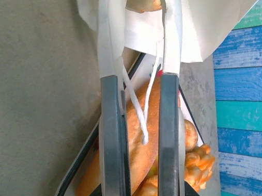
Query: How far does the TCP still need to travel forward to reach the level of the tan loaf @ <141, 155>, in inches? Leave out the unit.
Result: 3.9
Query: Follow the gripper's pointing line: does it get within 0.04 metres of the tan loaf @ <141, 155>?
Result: no
